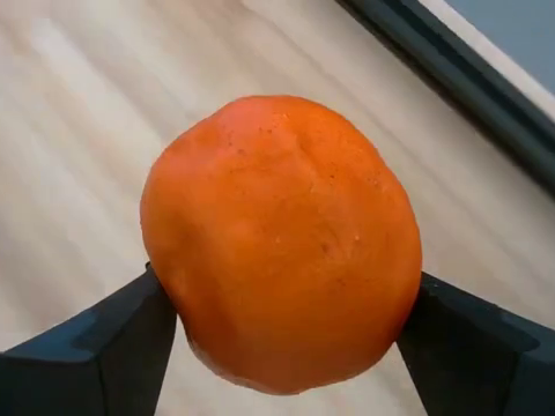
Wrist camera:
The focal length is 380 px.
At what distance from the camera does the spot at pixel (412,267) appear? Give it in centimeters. 8.2 cm.
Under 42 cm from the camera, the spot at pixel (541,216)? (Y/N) Y.
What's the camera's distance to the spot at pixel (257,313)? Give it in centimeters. 7.2 cm.
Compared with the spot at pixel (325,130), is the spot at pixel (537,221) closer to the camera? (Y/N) N.
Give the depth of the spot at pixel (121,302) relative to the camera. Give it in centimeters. 7.4 cm.
